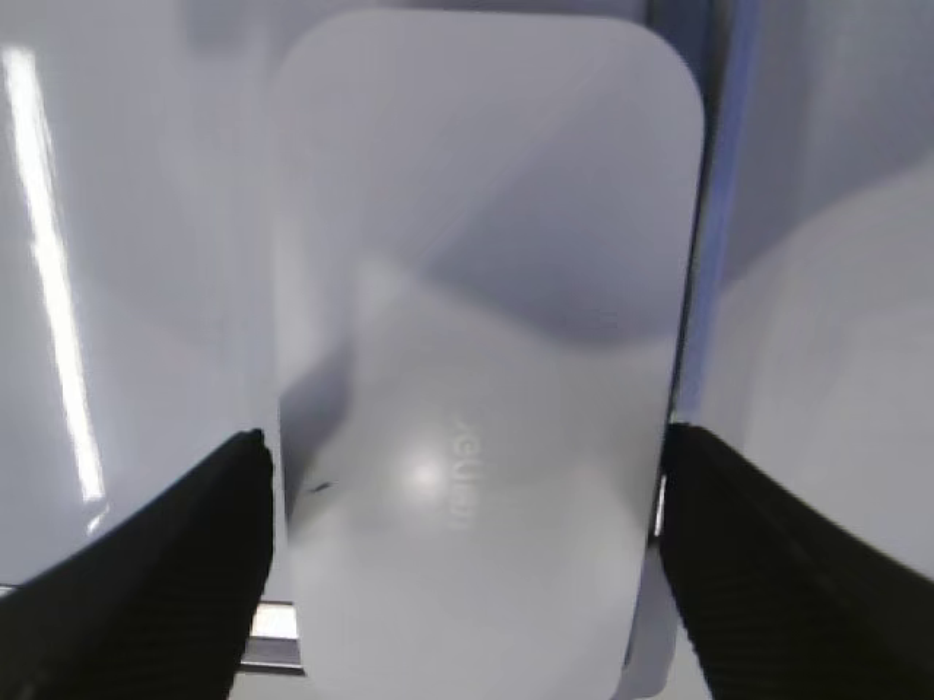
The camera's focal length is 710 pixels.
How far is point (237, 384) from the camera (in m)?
0.16
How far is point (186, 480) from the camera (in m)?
0.10
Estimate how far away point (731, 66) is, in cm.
13.4
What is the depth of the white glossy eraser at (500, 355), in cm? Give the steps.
Physical size ≈ 6.0 cm
Edge pixels: (285, 355), (674, 355)
Apparent size = 674 − 285 = 389 px
Distance = focal length × physical size ÷ apparent size = 710 × 6.0 ÷ 389 = 11.0 cm
